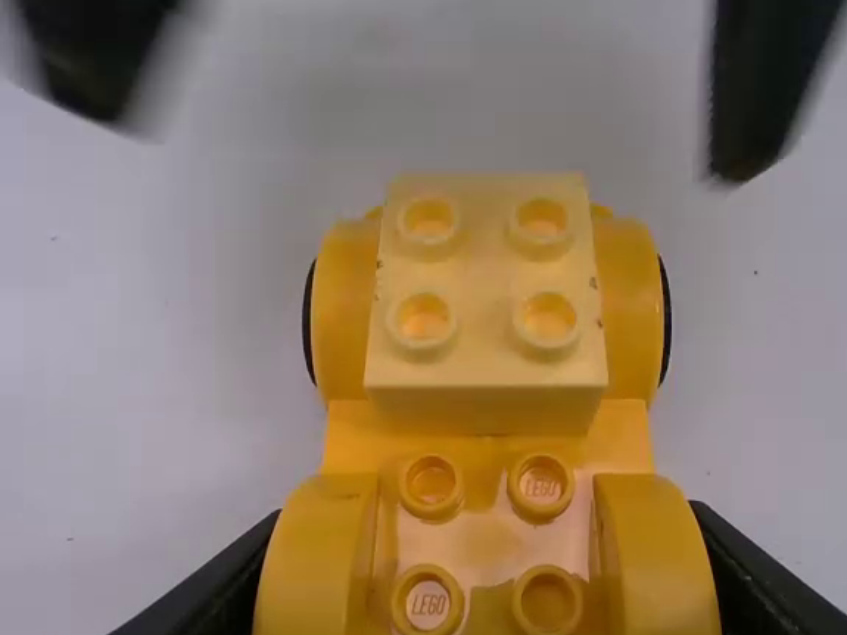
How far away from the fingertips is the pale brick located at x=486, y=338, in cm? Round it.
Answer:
4
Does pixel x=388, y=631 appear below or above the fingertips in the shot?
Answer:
below
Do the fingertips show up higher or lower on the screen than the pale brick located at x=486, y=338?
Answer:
lower
